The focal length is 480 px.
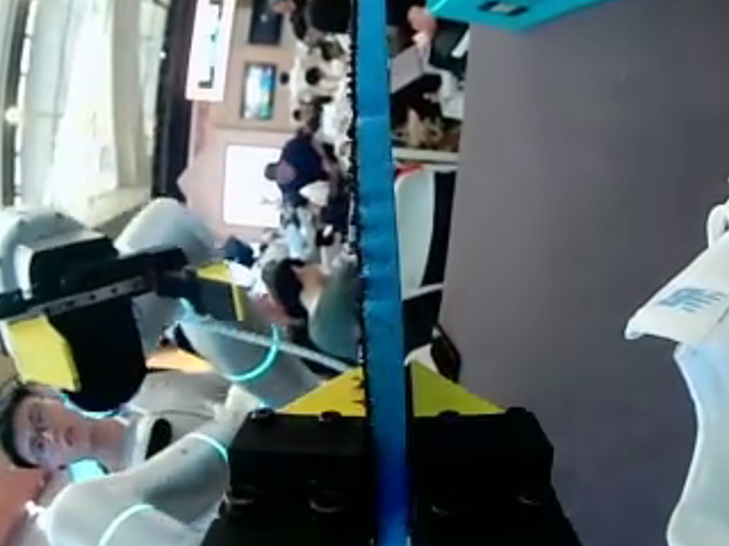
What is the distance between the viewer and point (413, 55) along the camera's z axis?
6.987 ft

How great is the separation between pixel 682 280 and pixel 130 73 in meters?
6.953

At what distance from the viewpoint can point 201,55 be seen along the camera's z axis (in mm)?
6088

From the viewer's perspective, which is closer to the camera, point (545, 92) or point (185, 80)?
point (545, 92)

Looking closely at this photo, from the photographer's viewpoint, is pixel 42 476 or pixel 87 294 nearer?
pixel 87 294

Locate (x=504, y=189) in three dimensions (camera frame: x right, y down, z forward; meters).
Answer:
(0.205, -0.119, 0.674)

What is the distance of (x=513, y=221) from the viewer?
643mm

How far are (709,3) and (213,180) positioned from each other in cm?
688.9

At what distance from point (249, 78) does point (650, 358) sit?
667.8 cm

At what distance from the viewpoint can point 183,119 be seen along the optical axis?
6.470 meters

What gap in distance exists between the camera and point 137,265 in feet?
0.877

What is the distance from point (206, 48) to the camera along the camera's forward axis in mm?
6054

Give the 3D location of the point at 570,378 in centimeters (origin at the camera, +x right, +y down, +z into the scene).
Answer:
(22.3, 12.4, 48.8)

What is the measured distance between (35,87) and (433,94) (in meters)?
5.144

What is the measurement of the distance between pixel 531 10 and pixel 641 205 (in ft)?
0.930

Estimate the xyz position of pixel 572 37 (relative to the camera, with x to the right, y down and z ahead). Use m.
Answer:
(0.239, -0.263, 0.462)

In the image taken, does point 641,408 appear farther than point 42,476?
No

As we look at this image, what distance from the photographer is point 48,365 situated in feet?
0.532

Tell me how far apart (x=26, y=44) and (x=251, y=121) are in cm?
337.0

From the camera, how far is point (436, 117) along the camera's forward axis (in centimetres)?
271.4

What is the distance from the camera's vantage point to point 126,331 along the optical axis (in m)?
0.271

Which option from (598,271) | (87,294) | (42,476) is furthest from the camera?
(42,476)

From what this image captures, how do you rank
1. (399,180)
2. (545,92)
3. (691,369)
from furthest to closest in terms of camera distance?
(399,180)
(545,92)
(691,369)
